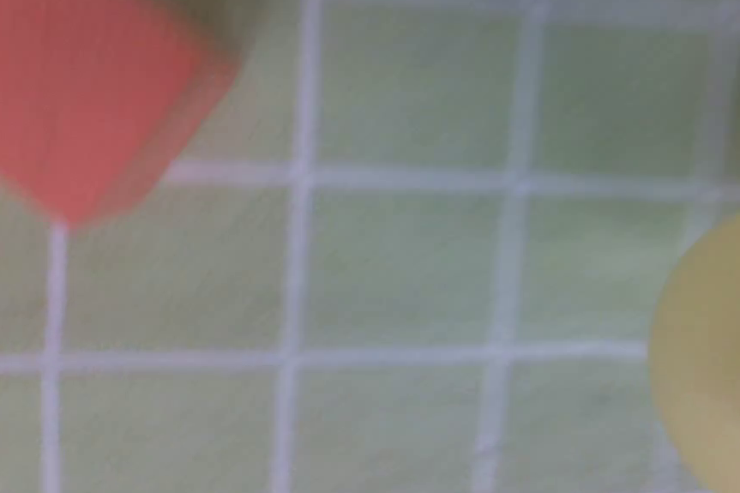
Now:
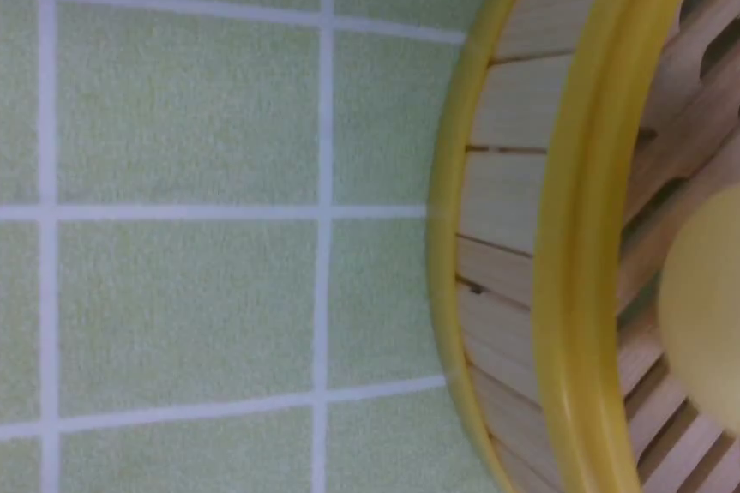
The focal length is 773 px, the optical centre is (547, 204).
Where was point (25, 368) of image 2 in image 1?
[512, 121]
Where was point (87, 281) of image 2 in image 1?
[556, 56]
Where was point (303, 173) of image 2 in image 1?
out of view
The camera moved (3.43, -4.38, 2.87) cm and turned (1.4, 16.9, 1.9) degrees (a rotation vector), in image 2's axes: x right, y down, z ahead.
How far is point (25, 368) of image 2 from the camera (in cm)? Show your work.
In image 1: (512, 121)
Lens distortion: small
Without the rotation = (512, 121) rotated by (-1.4, -16.9, -1.9) degrees = (271, 141)
Disparity in x = 271 − 25 = 246 px
Pixels from centre = 271 − 547 = -276 px
Depth = (focal length × move right − pixels from centre × move ahead) / disparity = (773 × 3.43 − (-276) × 2.87) / 246 = (2651.39 − (-792.12)) / 246 = 3443.51 / 246 = 14.0 cm
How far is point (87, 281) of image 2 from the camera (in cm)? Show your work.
In image 1: (556, 56)
Lens distortion: small
Without the rotation = (556, 56) rotated by (-1.4, -16.9, -1.9) degrees = (318, 73)
Disparity in x = 318 − 87 = 231 px
Pixels from centre = 318 − 547 = -229 px
Depth = (focal length × move right − pixels from centre × move ahead) / disparity = (773 × 3.43 − (-229) × 2.87) / 231 = (2651.39 − (-657.23)) / 231 = 3308.62 / 231 = 14.3 cm
